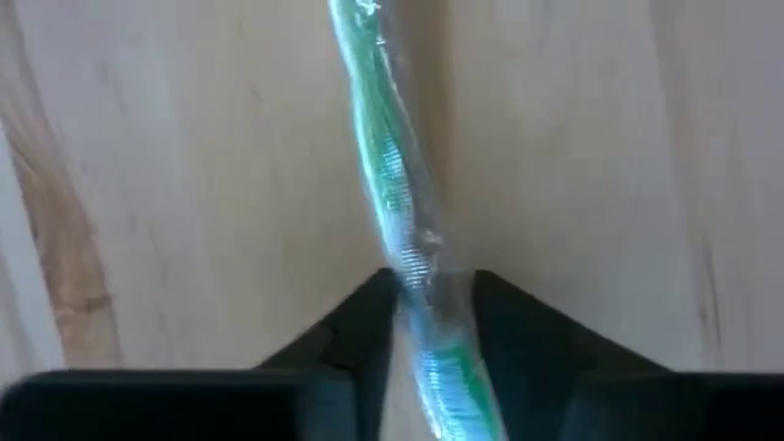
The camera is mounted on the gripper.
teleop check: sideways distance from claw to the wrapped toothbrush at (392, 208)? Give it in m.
left: 0.011

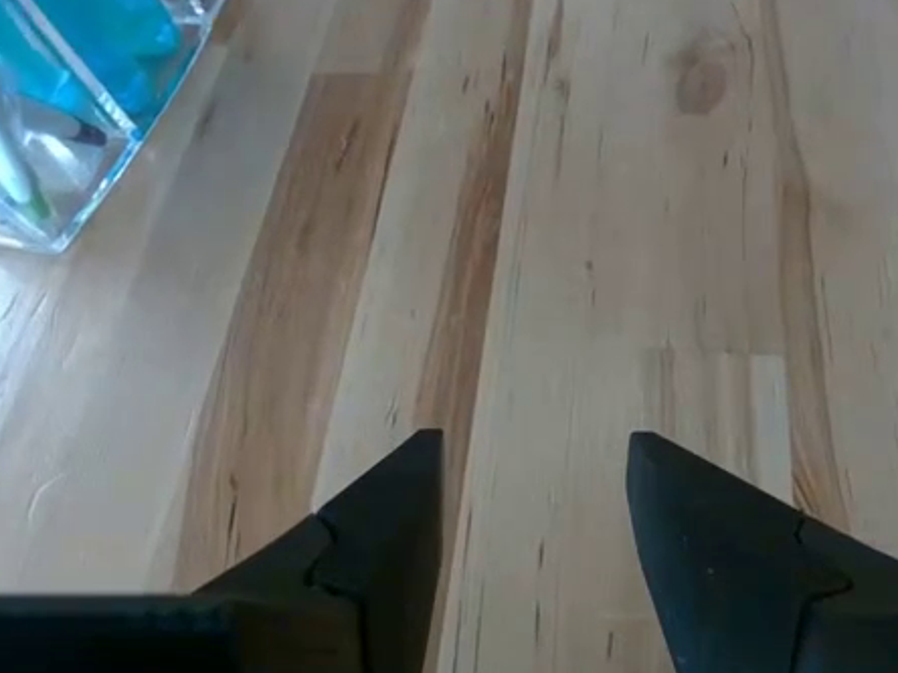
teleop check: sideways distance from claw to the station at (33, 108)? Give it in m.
left: 0.179

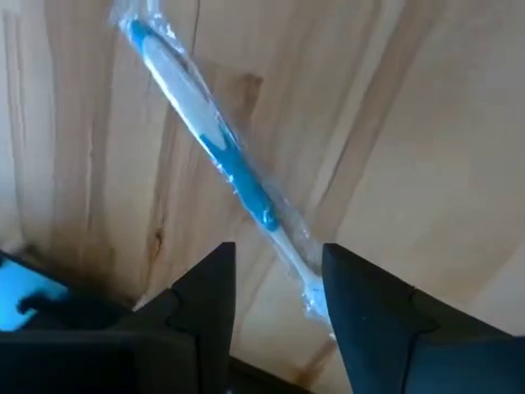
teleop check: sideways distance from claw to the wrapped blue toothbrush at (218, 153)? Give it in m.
left: 0.023

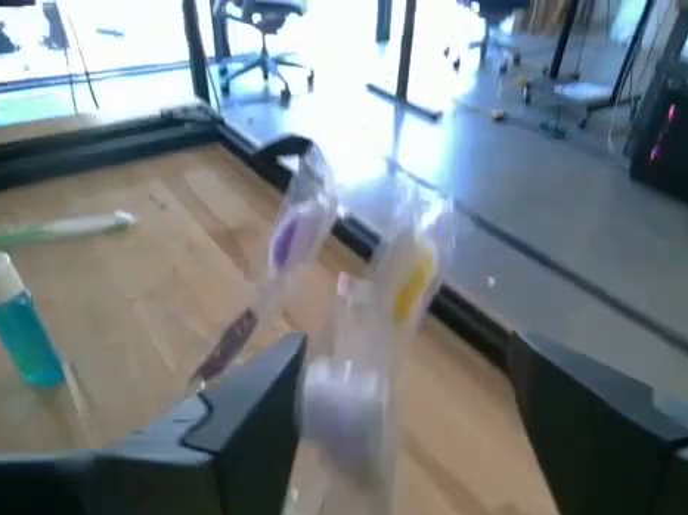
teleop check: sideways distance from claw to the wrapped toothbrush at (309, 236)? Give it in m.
left: 0.034

